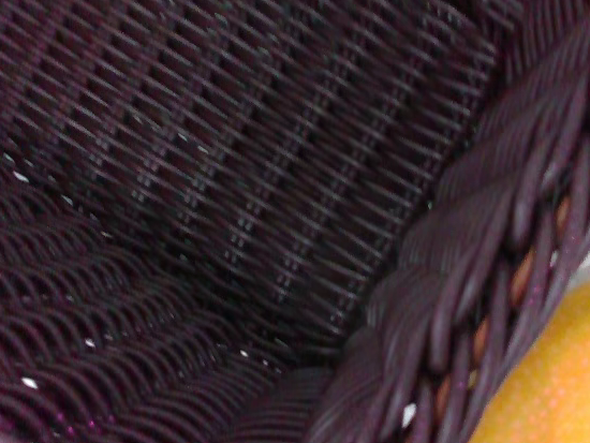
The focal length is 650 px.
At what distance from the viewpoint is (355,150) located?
0.849 ft

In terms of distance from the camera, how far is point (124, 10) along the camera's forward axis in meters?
0.272

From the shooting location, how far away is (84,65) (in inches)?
10.79

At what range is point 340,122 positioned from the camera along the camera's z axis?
25.8 centimetres

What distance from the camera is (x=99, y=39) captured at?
27.3cm

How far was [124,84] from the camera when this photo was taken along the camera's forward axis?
27.2 centimetres
